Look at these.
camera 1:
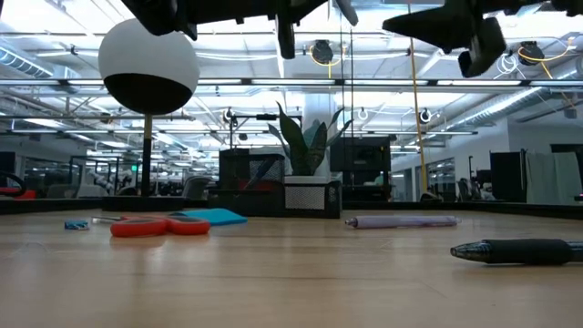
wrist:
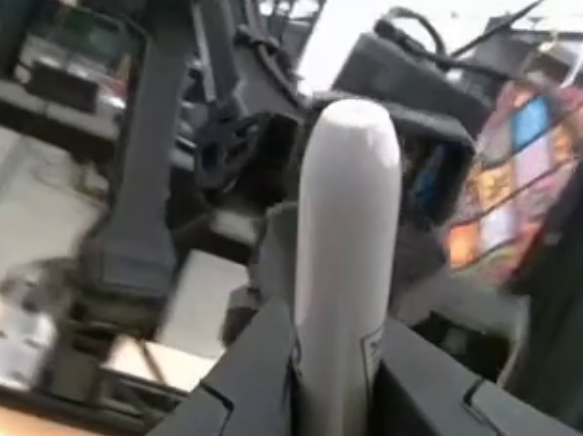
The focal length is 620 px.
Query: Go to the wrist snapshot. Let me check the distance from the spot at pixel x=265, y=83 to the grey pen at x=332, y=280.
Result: They're about 0.317 meters apart.
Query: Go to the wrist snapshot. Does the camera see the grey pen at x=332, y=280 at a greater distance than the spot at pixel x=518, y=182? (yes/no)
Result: No
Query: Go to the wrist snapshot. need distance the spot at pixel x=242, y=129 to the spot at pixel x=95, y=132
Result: Straight line: 0.648 meters.
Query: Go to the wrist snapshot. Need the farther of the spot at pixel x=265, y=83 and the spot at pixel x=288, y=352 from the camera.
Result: It would be the spot at pixel x=265, y=83.
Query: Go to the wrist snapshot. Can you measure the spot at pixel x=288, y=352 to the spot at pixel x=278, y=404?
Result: It comes to 0.015 meters.
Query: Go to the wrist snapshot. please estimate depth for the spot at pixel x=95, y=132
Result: The spot at pixel x=95, y=132 sits about 0.925 meters away.
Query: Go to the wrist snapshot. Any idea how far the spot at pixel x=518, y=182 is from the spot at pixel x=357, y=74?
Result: ~3.839 meters
